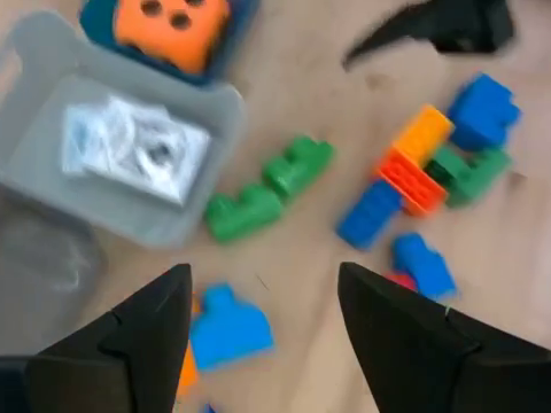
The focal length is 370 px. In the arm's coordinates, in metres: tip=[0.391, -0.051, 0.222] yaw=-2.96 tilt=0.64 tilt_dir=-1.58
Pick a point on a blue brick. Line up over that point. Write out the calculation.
Blue brick: at (231, 327)
Spot straight below the gripper: (206, 302)
Error right in the picture: about 0.020 m
Error up in the picture: about -0.020 m
Picture right, in the arm's axes = (cos(yaw), sin(yaw)) = (cos(-2.96), sin(-2.96)) = (-0.984, -0.181)
Picture up, in the arm's axes = (-sin(yaw), cos(yaw)) = (0.181, -0.984)
Move = error right * picture right + error up * picture up = 0.020 * (-0.984, -0.181) + (-0.020) * (0.181, -0.984) = (-0.023, 0.016) m
Target = tip + move = (0.391, -0.051) + (-0.023, 0.016) = (0.368, -0.035) m
Distance to move = sqrt((-0.023)^2 + 0.016^2) = 0.028 m
Lined up already (within 0.02 m)? 0.028 >= 0.02, so no
